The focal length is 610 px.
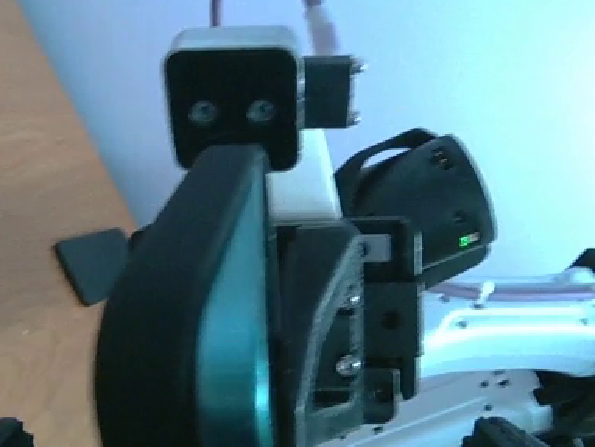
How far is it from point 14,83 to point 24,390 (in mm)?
363

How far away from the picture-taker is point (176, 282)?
0.233 feet

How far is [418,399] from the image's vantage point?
48.7 cm

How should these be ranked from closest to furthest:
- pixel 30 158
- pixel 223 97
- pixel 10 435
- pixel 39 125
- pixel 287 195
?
pixel 10 435
pixel 223 97
pixel 287 195
pixel 30 158
pixel 39 125

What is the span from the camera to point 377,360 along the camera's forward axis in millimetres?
215

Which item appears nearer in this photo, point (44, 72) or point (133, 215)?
point (44, 72)

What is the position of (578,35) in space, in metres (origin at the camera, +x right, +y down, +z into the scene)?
(0.331, -0.223, 0.753)

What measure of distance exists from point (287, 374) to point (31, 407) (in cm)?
38.8

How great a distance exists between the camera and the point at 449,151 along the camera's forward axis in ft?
0.93

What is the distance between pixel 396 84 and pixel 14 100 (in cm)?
45.3

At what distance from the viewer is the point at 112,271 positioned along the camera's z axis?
2.141 ft

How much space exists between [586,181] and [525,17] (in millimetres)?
212

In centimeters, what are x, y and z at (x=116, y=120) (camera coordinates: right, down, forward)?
(-24.6, -13.9, 80.7)

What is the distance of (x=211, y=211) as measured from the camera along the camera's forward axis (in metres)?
0.09

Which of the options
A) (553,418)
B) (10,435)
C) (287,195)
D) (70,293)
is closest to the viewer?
(10,435)

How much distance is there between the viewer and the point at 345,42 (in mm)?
774

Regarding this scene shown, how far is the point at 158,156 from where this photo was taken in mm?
810

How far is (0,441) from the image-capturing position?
0.258 feet

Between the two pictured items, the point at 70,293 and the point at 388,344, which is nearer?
the point at 388,344

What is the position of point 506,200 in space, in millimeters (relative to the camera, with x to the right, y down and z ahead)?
(261, -29, 791)

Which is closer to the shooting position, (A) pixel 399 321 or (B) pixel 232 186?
(B) pixel 232 186

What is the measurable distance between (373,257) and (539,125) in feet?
2.08

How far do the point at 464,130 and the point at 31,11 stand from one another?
0.59m
